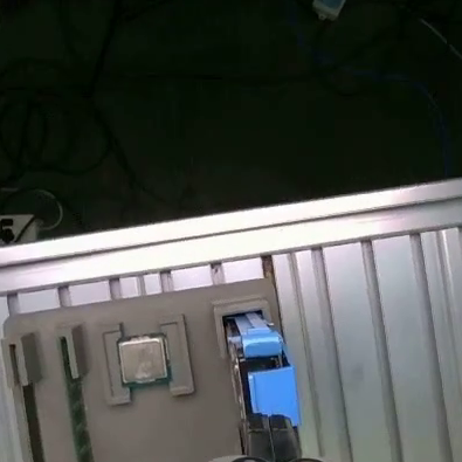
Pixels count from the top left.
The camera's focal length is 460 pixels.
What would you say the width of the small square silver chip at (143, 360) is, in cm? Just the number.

3.3

